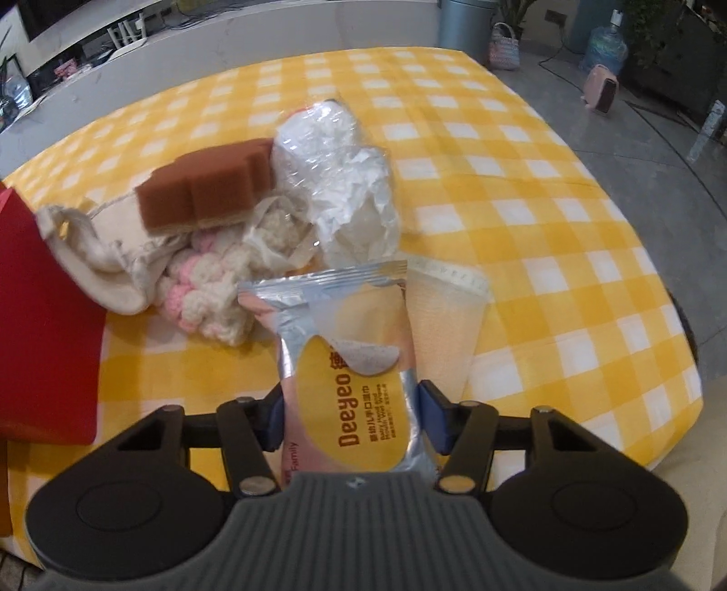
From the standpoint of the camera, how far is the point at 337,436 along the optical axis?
105 mm

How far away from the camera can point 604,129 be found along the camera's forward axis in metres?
1.100

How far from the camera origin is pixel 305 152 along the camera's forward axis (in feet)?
0.567

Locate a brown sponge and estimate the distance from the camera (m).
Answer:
(205,196), 0.149 m

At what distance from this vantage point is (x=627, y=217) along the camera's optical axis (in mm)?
829

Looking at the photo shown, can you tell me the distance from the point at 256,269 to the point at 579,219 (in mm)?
251

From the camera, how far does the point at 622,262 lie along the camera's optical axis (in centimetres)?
21.5

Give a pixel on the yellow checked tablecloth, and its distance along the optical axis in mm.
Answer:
[523, 191], 246 mm

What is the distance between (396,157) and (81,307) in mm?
264

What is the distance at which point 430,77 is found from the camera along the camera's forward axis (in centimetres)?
34.8

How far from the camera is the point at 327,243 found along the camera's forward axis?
0.157 meters

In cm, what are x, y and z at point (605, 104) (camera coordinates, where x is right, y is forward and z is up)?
(119.9, 110.2, 97.7)

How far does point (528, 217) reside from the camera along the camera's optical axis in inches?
9.15

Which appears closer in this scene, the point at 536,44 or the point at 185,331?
the point at 185,331

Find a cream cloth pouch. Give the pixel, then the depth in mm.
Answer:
[96, 250], 155 mm

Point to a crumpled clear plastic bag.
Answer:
[350, 182]

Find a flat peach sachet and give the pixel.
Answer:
(445, 328)

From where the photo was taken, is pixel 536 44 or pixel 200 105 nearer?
pixel 200 105

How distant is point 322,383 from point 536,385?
133 millimetres

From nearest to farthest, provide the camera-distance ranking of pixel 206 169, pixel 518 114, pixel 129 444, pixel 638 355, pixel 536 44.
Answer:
1. pixel 129 444
2. pixel 206 169
3. pixel 638 355
4. pixel 518 114
5. pixel 536 44

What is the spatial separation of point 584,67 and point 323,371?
266.3 cm

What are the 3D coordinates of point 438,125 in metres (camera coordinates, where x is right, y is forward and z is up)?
(0.077, 0.289, 0.174)
